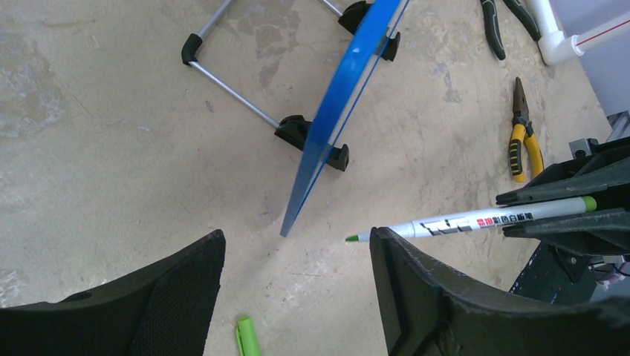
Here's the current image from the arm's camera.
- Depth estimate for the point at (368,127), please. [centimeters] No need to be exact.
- 34 cm
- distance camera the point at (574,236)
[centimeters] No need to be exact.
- 18 cm
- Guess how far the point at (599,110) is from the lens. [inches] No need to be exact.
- 23 in
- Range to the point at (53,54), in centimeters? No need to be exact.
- 23 cm
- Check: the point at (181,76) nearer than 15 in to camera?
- Yes
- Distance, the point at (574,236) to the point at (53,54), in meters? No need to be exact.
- 0.36 m
